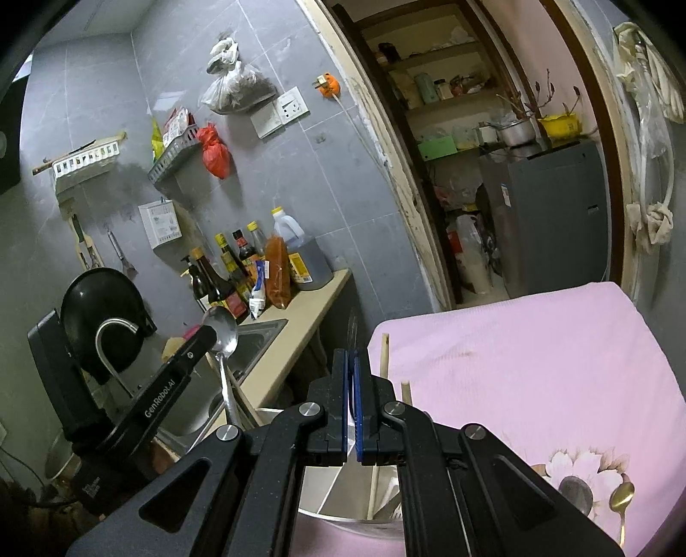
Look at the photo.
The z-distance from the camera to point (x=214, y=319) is 213 millimetres.
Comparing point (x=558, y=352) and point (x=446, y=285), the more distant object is point (x=446, y=285).
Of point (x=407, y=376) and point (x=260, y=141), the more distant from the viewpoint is point (x=260, y=141).
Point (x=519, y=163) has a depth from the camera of 739 millimetres.
